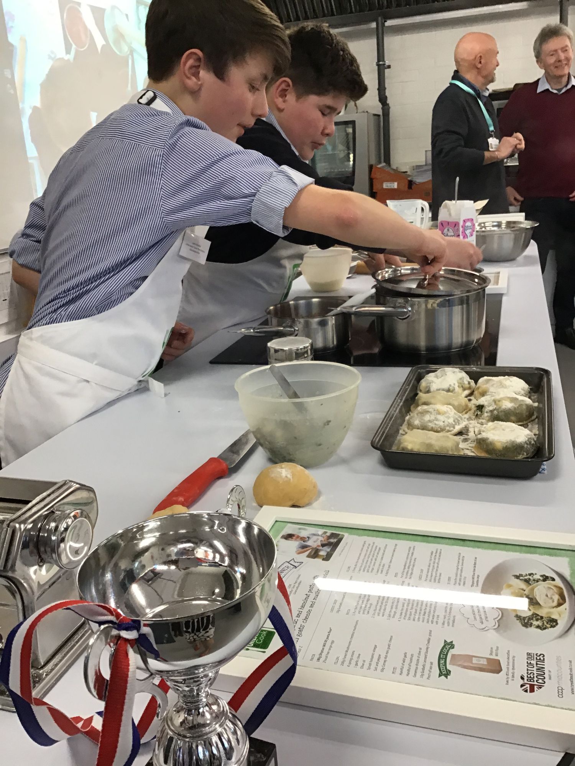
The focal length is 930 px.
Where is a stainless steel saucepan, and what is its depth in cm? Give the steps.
Pixel: (319, 320)
Endpoints: (237, 331), (409, 312)
Apparent size = √((409 − 237)² + (331 − 312)²) = 173 px
True size ≈ 33.3 cm
Depth = focal length × true size / apparent size = 930 × 33.3 / 173 = 179.0 cm
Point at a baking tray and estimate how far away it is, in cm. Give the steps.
Pixel: (469, 461)
Endpoints: (372, 438), (552, 421)
Apparent size = √((552 − 372)² + (438 − 421)²) = 181 px
True size ≈ 24.8 cm
Depth = focal length × true size / apparent size = 930 × 24.8 / 181 = 127.4 cm
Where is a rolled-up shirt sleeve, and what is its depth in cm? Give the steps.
Pixel: (222, 182)
Endpoints: (162, 167), (291, 200)
Apparent size = √((291 − 162)² + (200 − 167)²) = 133 px
True size ≈ 21.2 cm
Depth = focal length × true size / apparent size = 930 × 21.2 / 133 = 148.2 cm
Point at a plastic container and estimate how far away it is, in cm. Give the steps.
Pixel: (303, 415)
Endpoints: (244, 416), (356, 400)
Apparent size = √((356 − 244)² + (416 − 400)²) = 113 px
True size ≈ 15.8 cm
Depth = focal length × true size / apparent size = 930 × 15.8 / 113 = 130.0 cm
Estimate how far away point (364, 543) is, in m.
1.104
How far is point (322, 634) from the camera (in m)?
0.986
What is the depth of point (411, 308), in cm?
170.2
